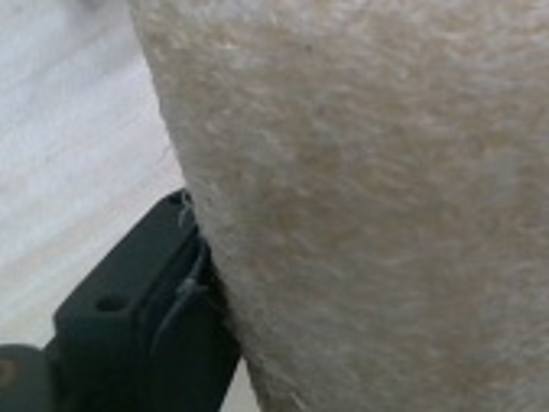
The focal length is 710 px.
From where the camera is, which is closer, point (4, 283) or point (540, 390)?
point (540, 390)

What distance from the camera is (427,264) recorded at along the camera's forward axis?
60mm

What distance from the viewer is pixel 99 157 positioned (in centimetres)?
23.6

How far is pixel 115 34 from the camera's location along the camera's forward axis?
23.6 centimetres

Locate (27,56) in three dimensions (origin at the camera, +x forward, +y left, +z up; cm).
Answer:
(23.2, 7.4, 4.6)

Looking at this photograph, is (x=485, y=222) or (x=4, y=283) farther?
(x=4, y=283)

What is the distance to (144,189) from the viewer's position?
238 mm

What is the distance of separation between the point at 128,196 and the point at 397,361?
0.595 ft

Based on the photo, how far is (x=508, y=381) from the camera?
64mm

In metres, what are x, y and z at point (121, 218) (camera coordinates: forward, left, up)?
(0.237, 0.047, -0.004)

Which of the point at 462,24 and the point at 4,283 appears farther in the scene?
the point at 4,283

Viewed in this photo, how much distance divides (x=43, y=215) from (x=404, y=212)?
193 millimetres

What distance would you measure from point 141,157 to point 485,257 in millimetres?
190

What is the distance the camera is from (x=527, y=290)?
0.196 ft

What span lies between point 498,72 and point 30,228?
0.204 meters

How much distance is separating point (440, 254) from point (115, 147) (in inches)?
7.45

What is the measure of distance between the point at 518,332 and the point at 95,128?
7.61 inches

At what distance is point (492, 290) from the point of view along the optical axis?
0.060 m

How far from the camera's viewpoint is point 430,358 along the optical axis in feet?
0.212

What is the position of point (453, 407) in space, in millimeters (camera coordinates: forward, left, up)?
(67, -17, -20)

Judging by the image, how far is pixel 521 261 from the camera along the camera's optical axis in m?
0.059
